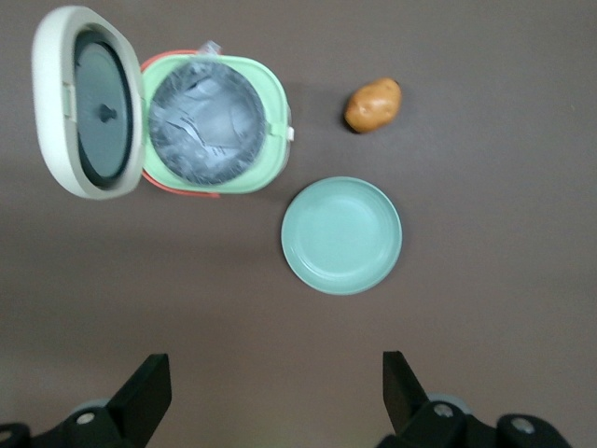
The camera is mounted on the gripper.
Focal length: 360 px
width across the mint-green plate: 20.2 cm
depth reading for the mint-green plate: 61.0 cm
